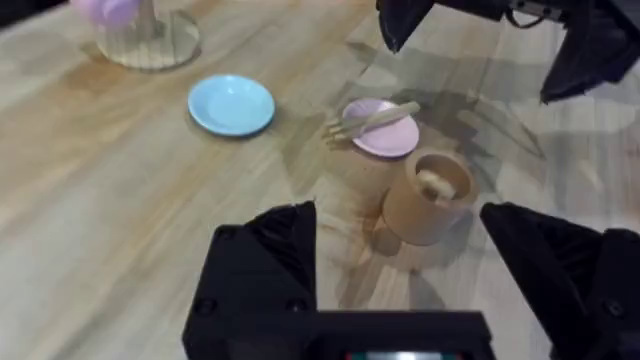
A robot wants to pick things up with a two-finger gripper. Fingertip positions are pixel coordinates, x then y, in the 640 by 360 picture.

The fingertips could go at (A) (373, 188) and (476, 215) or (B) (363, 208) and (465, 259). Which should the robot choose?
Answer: A

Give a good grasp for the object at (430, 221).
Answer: [[385, 171], [467, 229]]

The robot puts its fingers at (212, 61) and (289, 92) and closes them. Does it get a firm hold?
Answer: No

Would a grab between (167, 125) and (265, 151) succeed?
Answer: No

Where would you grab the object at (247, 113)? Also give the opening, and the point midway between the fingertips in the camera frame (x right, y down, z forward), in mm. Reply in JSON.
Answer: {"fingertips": [[182, 108], [278, 112]], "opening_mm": 90, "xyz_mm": [-82, -71, 352]}

